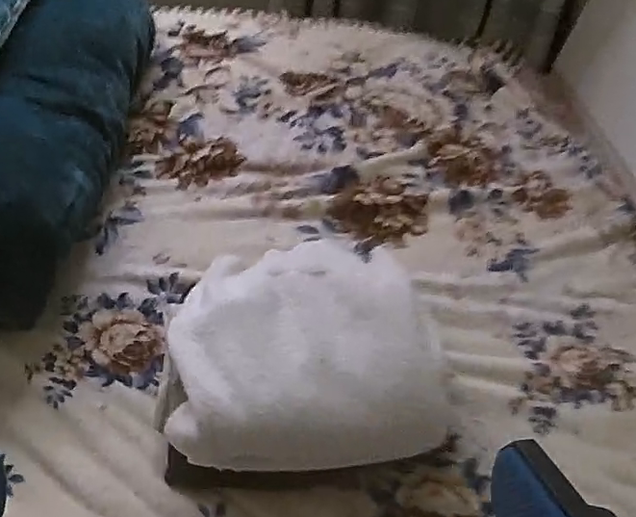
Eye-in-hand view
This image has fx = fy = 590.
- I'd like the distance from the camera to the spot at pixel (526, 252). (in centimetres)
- approximately 86.5 centimetres
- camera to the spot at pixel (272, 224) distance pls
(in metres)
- approximately 0.825 metres
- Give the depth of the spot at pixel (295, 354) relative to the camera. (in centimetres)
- approximately 53.4 centimetres
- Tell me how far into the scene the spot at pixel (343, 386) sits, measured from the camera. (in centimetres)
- approximately 51.5 centimetres
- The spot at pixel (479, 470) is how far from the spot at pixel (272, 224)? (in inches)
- approximately 16.9 inches
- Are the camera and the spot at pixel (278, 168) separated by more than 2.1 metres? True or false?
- false
